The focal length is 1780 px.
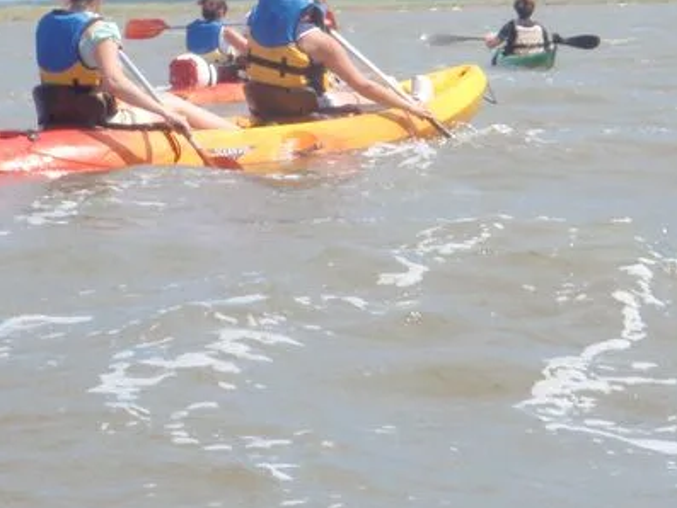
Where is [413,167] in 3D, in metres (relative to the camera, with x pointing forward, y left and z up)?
(10.56, -0.44, 0.51)

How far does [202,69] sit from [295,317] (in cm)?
919

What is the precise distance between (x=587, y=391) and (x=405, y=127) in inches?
244

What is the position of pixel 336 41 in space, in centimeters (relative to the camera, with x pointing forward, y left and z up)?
(1088, 1, 129)

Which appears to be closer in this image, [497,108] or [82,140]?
[82,140]

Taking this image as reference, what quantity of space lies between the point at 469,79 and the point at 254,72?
277 centimetres

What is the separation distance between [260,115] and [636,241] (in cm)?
406

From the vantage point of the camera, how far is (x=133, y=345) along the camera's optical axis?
5968 mm

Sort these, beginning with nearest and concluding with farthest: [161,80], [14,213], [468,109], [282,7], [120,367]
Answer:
[120,367], [14,213], [282,7], [468,109], [161,80]

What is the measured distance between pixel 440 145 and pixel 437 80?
2.03 meters

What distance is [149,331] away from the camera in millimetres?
6127

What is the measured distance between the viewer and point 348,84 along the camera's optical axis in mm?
11122

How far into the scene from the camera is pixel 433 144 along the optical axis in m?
11.7

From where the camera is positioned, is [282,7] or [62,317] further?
[282,7]

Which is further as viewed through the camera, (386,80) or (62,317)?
(386,80)

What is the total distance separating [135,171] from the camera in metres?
9.66

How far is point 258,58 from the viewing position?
11.2 m

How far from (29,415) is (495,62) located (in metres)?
16.0

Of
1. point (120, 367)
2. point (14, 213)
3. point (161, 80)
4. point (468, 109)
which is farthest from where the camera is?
point (161, 80)

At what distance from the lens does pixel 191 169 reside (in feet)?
32.5

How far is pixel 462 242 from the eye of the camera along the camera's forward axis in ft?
25.4

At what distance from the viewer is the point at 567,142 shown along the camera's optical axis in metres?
11.9

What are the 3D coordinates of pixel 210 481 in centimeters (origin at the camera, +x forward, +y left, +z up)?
(460, 33, -59)
